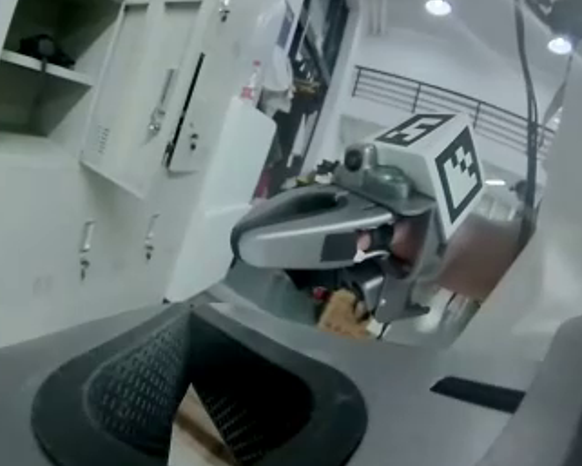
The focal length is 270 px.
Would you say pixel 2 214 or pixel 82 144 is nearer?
pixel 2 214

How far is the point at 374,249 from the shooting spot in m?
0.19

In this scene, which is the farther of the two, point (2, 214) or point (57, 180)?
point (57, 180)

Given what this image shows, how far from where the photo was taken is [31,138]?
483 mm

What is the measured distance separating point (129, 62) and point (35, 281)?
0.63 m

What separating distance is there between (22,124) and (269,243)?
0.98m

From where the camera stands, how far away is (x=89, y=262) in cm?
68.6

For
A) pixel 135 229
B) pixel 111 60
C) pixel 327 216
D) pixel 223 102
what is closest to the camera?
pixel 327 216

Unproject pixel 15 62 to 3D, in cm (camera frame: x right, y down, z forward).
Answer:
(-51.4, -32.5, 27.8)

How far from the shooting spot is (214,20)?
2.344 ft

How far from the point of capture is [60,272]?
594 mm

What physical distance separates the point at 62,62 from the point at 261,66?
3.153 ft

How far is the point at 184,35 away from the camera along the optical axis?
402 mm

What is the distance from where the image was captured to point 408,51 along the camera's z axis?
6136 mm

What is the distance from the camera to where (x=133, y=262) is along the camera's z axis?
0.90 meters

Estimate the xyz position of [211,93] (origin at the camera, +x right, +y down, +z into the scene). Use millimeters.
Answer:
(-258, -495, 864)

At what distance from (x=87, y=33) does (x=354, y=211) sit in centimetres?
80.5

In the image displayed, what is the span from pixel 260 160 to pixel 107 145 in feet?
3.52

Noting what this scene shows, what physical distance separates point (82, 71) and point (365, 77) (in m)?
7.36

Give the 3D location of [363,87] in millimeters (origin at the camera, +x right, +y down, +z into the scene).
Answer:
(2005, -3462, 6565)

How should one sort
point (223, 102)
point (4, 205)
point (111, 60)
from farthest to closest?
1. point (223, 102)
2. point (111, 60)
3. point (4, 205)

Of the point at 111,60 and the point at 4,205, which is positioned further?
the point at 111,60

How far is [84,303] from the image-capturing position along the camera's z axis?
29.23 inches
